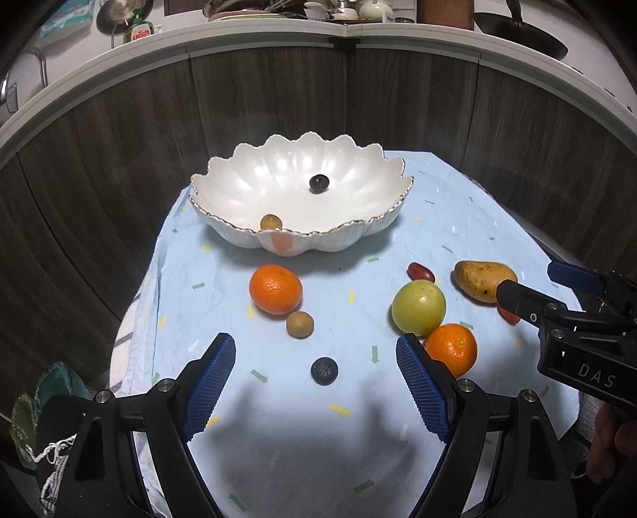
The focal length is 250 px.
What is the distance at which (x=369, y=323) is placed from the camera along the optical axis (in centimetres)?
21.2

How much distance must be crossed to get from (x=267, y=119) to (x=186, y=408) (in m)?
0.607

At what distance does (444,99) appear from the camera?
40.4cm

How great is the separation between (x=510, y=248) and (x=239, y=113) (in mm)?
581

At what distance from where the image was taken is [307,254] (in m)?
0.275

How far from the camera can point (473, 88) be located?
332 millimetres

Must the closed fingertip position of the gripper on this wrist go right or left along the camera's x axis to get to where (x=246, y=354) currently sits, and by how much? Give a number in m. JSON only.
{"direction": "left", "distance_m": 0.058}

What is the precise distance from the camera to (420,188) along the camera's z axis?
380mm

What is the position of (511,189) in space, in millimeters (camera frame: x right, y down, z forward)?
(443, -182, 400)

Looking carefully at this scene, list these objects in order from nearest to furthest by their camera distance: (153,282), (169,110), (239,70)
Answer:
(153,282)
(169,110)
(239,70)

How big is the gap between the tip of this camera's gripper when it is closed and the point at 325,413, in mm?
75

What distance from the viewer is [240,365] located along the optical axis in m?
0.186

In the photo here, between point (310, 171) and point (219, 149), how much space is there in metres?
0.249

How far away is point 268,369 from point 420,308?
130mm

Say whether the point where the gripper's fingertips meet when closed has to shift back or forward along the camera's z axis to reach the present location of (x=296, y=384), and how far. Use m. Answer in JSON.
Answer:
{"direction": "forward", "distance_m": 0.045}

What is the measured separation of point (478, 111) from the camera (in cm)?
36.0

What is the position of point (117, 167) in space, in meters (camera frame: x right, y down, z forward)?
(-0.387, -0.201, 0.330)

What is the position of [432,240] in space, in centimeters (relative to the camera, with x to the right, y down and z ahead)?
(15.0, -3.9, 28.7)

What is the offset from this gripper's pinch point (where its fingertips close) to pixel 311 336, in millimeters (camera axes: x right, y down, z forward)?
(-3, 21, 74)

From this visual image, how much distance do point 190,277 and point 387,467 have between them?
26.2 centimetres

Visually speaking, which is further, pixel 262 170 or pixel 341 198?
pixel 262 170

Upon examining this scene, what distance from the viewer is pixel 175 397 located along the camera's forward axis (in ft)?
0.216

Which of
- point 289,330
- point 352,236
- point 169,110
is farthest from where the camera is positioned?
point 169,110

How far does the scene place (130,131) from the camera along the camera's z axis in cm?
30.9

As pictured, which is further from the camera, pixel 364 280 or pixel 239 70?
pixel 239 70

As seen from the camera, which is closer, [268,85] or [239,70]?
[239,70]
